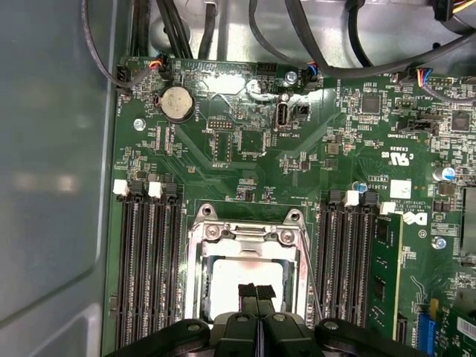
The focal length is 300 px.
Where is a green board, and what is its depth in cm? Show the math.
Location: (228, 158)
Opposite edges: (116, 108), (461, 231)
Apparent size = √((461 - 116)² + (231 - 108)²) = 366 px
True size ≈ 23.4 cm
Distance from the camera = focal length · true size / apparent size = 300 · 23.4 / 366 = 19.2 cm
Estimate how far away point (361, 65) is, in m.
0.20
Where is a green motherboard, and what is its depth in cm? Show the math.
Location: (369, 155)
Opposite edges: (111, 207), (464, 207)
Apparent size = 464 - 111 = 353 px
True size ≈ 22.6 cm
Distance from the camera = focal length · true size / apparent size = 300 · 22.6 / 353 = 19.2 cm
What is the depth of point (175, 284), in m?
0.18
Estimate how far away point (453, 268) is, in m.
0.19
